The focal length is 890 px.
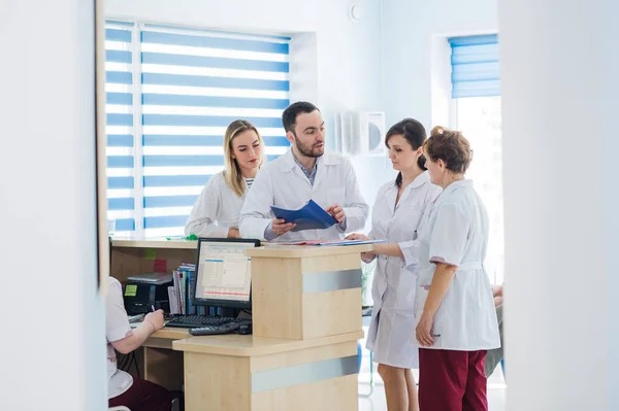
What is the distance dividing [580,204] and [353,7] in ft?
14.3

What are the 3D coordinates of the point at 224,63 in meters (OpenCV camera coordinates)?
(-0.59, -0.99, 6.22)

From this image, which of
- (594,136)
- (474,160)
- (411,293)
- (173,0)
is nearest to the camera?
(594,136)

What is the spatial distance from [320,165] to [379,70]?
2.78 meters

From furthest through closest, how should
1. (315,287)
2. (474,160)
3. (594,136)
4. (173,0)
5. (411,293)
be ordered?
(474,160)
(173,0)
(411,293)
(315,287)
(594,136)

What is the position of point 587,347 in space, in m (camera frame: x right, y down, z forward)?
(0.79, 0.41, 2.54)

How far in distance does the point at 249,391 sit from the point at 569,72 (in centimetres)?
160

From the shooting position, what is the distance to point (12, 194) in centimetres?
224

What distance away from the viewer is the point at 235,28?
6145mm

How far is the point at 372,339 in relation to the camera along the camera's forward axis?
13.9ft

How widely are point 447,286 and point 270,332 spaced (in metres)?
0.75

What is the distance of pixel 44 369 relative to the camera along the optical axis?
228cm

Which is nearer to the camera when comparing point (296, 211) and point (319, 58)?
point (296, 211)

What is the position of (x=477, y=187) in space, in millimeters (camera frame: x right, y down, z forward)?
(1286, -135, 6832)

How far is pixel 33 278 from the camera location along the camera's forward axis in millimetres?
2264

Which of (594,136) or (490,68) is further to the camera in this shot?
(490,68)

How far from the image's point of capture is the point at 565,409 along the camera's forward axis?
2590 millimetres

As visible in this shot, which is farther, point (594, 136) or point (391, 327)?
point (391, 327)

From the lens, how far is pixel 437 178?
373 centimetres

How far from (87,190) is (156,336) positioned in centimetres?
161

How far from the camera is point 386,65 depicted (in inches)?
269

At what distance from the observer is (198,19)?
231 inches

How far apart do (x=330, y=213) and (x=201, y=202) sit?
1201 mm
